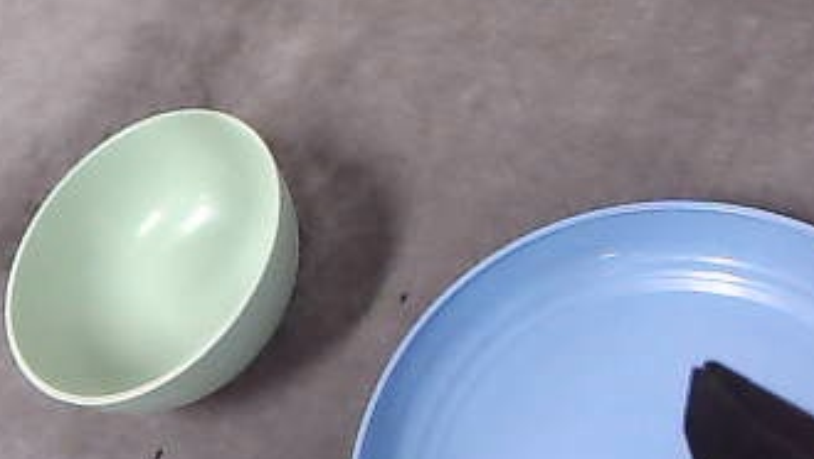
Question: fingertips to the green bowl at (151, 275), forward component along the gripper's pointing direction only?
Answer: 35.5 centimeters along the approach axis.

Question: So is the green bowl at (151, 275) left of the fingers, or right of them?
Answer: Going by the photo, left.

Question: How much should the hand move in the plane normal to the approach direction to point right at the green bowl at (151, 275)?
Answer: The gripper should go 5.9 centimeters left and 17.6 centimeters down.

